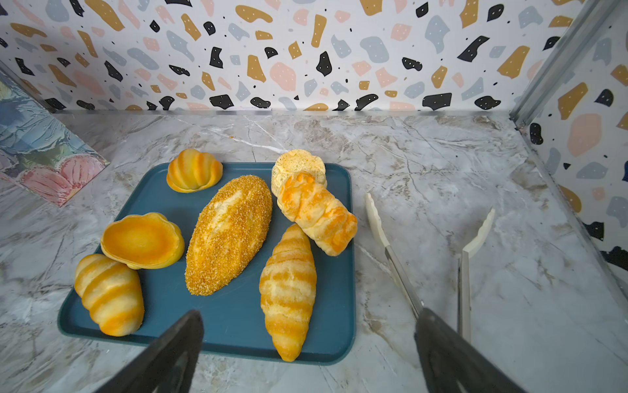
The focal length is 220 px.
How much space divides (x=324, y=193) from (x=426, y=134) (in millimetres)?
280

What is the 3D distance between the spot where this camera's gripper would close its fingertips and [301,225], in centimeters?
18.5

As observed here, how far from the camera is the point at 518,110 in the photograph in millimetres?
451

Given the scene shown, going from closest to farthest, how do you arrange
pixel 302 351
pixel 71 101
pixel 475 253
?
pixel 302 351 < pixel 475 253 < pixel 71 101

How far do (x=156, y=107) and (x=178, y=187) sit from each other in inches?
13.73

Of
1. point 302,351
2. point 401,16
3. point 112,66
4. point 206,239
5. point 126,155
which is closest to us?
point 302,351

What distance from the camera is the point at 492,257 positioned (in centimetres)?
28.8

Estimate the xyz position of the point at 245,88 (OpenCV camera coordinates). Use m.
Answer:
(-0.148, -0.231, 0.514)

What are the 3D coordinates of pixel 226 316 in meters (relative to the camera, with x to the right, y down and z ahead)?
(-0.102, 0.140, 0.272)

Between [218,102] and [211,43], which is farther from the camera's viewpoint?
[218,102]

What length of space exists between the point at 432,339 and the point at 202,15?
1.807ft

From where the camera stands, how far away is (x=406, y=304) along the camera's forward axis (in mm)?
266

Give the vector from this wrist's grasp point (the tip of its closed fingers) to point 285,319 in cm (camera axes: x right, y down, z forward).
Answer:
(-2.4, 7.2, 13.7)

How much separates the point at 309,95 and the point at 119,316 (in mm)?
481

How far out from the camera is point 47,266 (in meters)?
0.337

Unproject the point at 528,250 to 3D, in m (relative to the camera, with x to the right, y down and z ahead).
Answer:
(0.288, 0.069, 0.289)

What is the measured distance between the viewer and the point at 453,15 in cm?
36.7

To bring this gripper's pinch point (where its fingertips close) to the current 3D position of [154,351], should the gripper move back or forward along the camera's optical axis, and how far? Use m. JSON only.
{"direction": "back", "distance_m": 0.025}

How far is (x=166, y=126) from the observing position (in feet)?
1.682

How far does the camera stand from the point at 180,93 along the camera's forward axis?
545 mm

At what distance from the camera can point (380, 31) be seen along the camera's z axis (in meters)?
0.397

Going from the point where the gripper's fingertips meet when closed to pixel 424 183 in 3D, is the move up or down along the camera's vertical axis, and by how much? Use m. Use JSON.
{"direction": "up", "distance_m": 0.067}

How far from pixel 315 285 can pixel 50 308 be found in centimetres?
36.7

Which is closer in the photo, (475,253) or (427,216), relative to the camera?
(475,253)

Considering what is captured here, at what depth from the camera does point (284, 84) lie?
19.57 inches

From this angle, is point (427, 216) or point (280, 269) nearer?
point (280, 269)

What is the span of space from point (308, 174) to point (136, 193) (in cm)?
32.8
